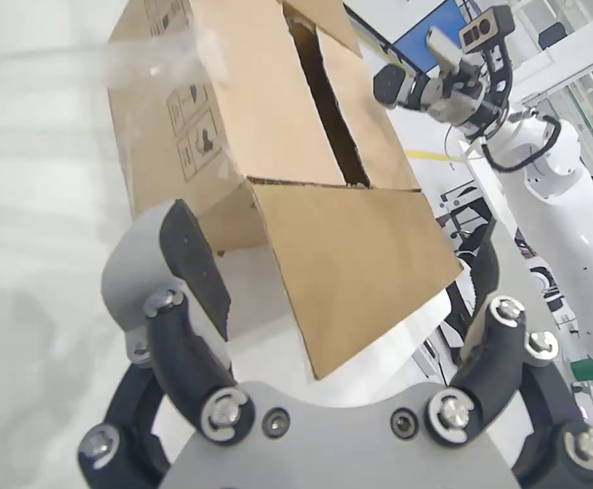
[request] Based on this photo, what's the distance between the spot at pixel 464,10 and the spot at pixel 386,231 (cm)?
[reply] 477.8 centimetres.
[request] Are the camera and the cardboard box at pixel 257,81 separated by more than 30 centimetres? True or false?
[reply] False.
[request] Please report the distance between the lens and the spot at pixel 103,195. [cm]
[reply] 29.6 centimetres.
